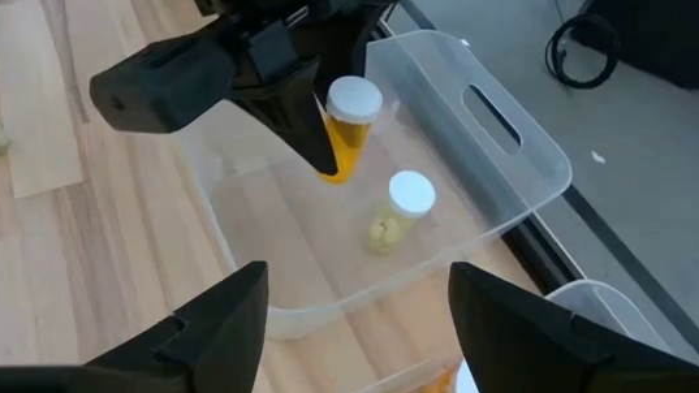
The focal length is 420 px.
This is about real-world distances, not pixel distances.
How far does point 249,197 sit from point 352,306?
0.102m

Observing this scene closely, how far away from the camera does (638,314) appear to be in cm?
20.1

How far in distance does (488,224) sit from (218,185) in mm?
194

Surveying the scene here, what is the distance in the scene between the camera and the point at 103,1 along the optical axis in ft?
1.199

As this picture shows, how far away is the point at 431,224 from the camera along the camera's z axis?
0.302m

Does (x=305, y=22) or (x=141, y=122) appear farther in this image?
(x=305, y=22)

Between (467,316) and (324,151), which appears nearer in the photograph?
(467,316)

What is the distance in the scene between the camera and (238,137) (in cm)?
31.3

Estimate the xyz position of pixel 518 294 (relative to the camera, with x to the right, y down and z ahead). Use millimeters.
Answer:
(34, 20, 86)

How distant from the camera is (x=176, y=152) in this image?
0.295 metres

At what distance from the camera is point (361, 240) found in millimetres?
286

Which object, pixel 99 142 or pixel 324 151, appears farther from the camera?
pixel 99 142

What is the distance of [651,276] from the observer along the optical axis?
4.409 ft

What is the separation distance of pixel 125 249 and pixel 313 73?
0.528ft

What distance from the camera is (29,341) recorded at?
8.35 inches

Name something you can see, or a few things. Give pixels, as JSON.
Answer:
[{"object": "clear plastic bin", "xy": [482, 164]}]

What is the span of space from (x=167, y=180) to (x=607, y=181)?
1614mm

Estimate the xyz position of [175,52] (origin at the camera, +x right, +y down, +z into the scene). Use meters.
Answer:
(-0.059, -0.048, 0.139)
